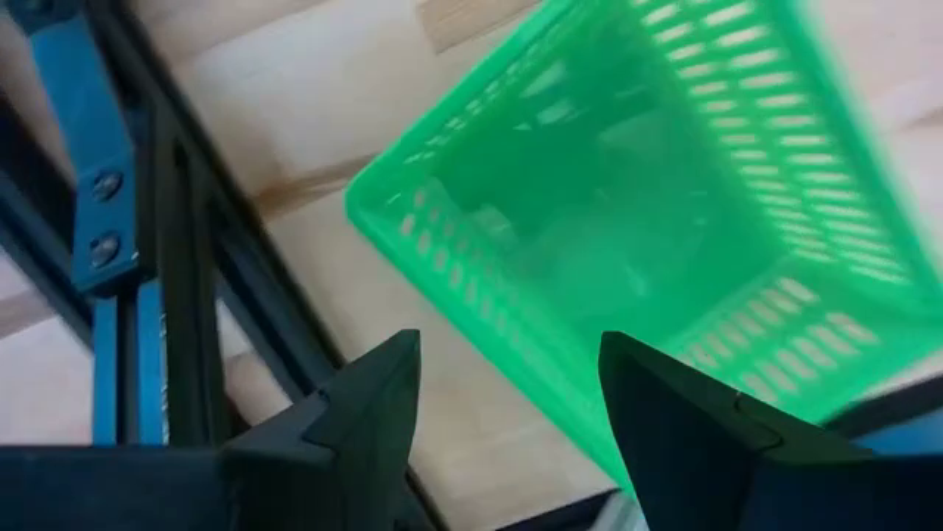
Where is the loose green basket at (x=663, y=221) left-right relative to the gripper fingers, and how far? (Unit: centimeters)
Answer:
6.3 centimeters to the right.
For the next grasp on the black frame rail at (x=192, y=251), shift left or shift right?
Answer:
Left.
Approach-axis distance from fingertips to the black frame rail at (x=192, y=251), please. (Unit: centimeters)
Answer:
About 3.0 centimeters.
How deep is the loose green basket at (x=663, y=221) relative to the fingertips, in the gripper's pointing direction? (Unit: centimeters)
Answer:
About 8.3 centimeters.
